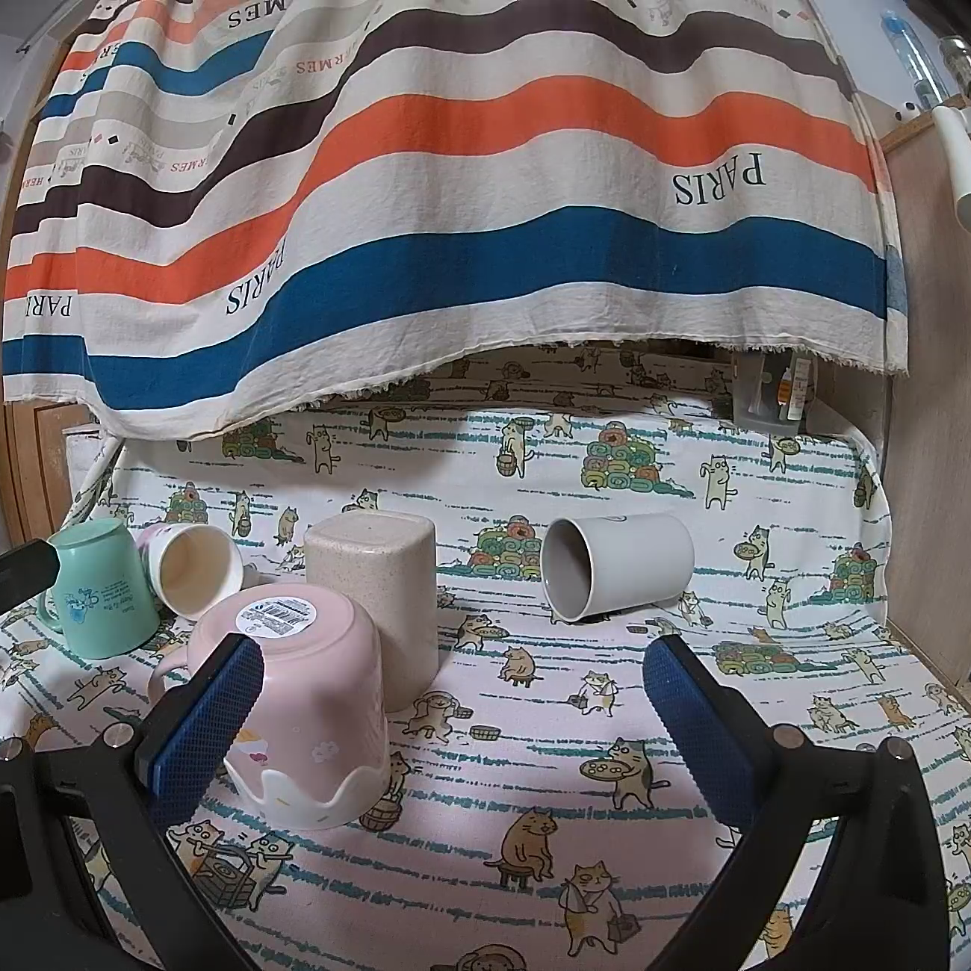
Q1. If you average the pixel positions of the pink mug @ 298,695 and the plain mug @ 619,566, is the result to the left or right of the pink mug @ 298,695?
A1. right

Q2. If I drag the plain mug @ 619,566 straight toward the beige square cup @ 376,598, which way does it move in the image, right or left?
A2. left

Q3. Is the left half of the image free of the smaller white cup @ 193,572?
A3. no

